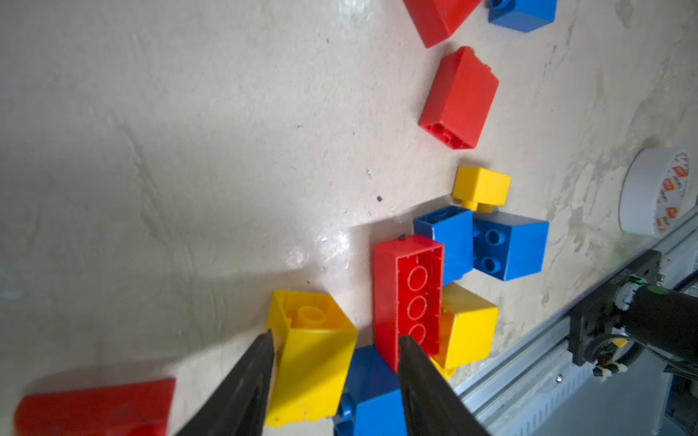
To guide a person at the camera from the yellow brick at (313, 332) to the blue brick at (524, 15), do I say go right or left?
Right
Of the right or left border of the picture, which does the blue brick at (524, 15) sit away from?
Left
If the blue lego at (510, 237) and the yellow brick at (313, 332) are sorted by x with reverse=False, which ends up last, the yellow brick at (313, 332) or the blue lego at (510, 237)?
The blue lego
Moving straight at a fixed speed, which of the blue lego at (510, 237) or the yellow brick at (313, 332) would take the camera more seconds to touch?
The blue lego
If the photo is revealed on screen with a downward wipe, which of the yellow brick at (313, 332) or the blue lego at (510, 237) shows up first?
The blue lego
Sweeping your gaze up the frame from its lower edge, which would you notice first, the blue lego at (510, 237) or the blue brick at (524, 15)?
The blue lego
